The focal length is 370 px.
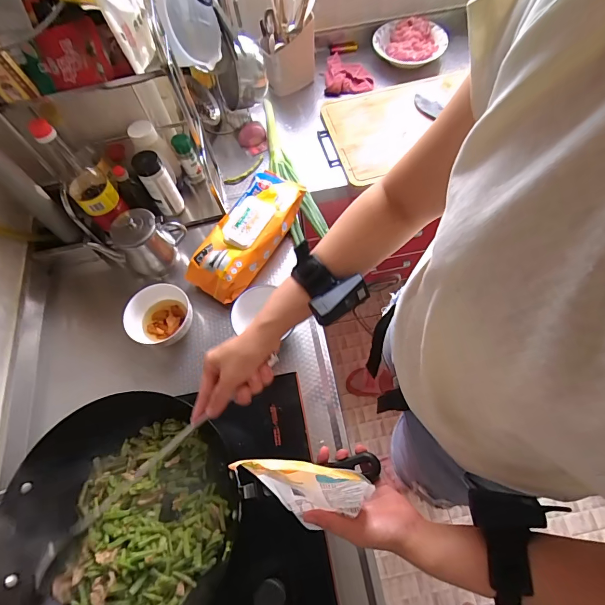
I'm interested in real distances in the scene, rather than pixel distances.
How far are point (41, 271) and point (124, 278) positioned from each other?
0.176m

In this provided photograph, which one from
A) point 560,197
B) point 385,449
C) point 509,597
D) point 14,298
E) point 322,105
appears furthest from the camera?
point 385,449

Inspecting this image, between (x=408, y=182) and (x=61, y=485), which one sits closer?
(x=408, y=182)

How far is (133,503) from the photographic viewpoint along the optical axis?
559 millimetres

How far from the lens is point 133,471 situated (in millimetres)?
579

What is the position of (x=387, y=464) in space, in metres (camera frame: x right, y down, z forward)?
(0.290, 0.549, 1.263)

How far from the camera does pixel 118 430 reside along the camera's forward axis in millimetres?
592

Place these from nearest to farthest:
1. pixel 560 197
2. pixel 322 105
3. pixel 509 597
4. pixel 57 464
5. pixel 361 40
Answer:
1. pixel 560 197
2. pixel 509 597
3. pixel 57 464
4. pixel 322 105
5. pixel 361 40

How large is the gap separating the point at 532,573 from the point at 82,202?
0.887 metres

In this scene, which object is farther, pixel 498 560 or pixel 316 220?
pixel 316 220

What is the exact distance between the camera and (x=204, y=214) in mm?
957

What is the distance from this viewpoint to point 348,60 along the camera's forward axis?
3.747ft

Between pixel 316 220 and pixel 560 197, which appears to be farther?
pixel 316 220

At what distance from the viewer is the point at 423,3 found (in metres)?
1.102

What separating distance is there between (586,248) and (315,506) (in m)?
0.374

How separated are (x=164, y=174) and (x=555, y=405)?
79.5cm

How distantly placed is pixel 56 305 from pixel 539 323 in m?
0.958

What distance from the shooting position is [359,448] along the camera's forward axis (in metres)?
0.491

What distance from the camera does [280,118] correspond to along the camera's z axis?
3.409 feet

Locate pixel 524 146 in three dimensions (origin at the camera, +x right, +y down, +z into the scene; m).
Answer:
(0.136, -0.095, 0.227)

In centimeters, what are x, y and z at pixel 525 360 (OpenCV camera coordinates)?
(14.3, 3.7, 23.7)

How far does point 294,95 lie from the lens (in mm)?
1077

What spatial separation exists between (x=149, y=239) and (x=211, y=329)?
0.694 feet
